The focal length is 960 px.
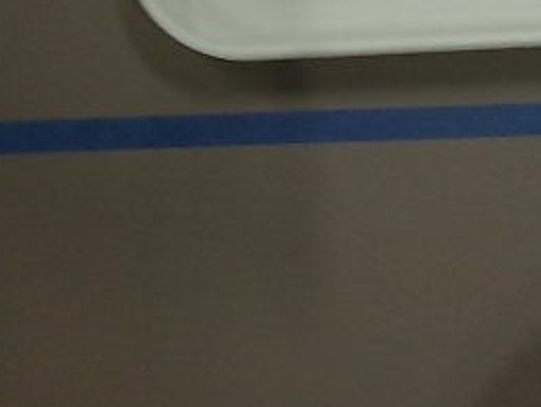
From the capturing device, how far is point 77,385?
0.951 feet

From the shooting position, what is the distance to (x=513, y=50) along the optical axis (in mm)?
290

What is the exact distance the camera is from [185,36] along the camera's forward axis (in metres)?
0.286

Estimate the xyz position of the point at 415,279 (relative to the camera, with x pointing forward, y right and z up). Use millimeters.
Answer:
(284, 43, -22)

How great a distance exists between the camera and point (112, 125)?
0.298 meters

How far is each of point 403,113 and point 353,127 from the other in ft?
0.052

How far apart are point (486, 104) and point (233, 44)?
0.259 ft

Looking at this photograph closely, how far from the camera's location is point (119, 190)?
0.295 meters

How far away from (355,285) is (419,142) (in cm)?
4.7

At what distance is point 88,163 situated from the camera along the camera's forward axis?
297 mm

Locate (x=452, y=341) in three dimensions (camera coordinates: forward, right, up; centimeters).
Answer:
(28.0, 5.3, -4.0)

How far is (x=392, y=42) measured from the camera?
28.4 cm

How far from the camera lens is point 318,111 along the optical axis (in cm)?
29.3

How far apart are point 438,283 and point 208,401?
0.246ft

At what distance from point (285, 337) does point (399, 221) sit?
48mm

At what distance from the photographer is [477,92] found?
290mm

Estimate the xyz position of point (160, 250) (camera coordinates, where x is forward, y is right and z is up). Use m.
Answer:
(0.292, -0.033, -0.014)

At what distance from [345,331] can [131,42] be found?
0.110 metres
